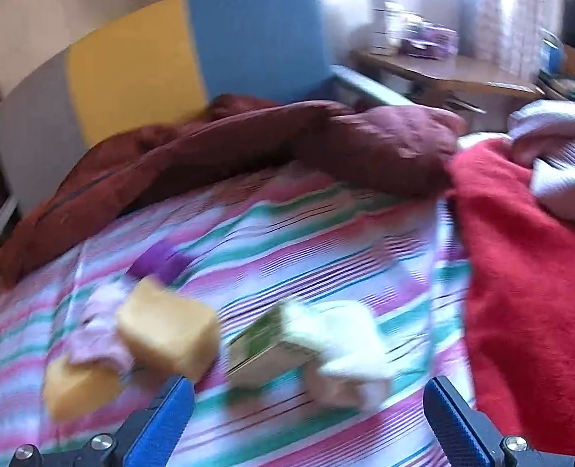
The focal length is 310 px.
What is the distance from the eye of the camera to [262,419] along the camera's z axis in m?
0.185

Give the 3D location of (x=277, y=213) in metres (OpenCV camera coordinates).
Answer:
(-0.011, -0.022, 0.345)

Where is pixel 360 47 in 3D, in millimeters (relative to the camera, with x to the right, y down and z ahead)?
(265, -758, 1045)

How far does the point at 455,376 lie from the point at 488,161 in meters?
0.221

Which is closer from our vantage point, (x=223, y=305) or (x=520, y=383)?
(x=520, y=383)

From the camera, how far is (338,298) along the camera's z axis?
255 mm

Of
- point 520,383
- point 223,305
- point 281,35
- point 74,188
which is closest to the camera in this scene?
point 520,383

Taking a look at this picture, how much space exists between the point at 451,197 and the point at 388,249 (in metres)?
0.095

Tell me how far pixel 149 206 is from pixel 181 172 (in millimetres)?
68

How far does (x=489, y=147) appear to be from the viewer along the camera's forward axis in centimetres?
28.5

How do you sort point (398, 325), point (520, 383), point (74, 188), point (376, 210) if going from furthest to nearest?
point (74, 188) → point (376, 210) → point (398, 325) → point (520, 383)

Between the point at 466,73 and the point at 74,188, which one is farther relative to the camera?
the point at 466,73

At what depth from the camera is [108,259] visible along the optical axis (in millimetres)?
335

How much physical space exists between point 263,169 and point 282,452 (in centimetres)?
34.1

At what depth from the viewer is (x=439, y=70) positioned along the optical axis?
2.510ft

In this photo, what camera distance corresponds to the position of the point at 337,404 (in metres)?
0.173

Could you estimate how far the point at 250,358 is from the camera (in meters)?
0.180

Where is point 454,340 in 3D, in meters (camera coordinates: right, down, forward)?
(0.122, 0.074, 0.190)

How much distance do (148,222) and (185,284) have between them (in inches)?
5.38

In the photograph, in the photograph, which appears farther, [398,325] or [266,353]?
[398,325]

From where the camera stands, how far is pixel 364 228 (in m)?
0.309

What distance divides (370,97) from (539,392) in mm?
690

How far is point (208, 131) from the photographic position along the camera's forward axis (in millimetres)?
361
